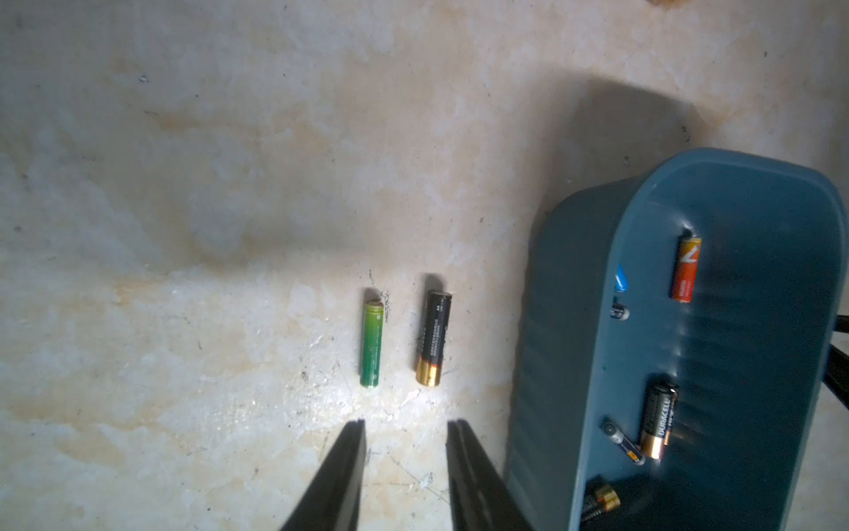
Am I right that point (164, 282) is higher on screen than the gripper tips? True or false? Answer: true
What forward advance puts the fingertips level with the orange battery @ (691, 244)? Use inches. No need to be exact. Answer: ~5 in
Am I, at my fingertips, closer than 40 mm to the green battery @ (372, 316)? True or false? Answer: false
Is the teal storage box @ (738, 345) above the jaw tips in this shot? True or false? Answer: true
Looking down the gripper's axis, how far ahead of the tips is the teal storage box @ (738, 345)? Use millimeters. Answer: ~92 mm
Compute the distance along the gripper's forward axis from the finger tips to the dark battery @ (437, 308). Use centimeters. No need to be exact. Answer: ~7 cm
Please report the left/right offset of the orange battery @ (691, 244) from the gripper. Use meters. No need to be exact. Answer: 0.19 m to the right
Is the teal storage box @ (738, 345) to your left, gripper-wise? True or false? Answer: false
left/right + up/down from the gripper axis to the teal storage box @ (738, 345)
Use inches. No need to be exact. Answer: 9 in to the right and 2 in down
